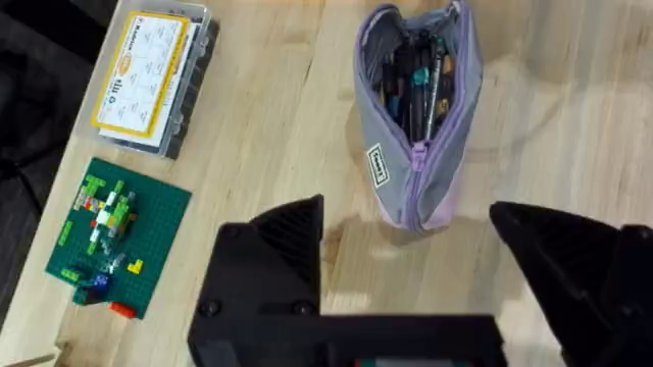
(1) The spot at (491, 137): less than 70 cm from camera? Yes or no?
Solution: Yes
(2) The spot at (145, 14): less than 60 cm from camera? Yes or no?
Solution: Yes
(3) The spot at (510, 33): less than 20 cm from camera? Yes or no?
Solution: No
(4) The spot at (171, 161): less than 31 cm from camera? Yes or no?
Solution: No
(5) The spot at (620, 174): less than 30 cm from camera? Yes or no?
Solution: No
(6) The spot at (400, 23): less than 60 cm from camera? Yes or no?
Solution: Yes
